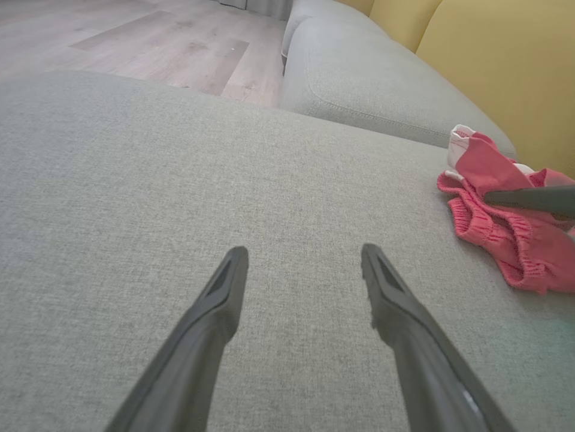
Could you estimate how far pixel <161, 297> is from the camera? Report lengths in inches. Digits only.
7
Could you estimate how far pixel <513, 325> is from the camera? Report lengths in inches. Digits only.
8
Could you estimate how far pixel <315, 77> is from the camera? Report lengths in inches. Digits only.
27
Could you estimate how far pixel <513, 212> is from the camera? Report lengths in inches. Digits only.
9
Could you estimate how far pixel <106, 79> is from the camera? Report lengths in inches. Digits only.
15
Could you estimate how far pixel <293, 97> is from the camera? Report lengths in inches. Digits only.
28
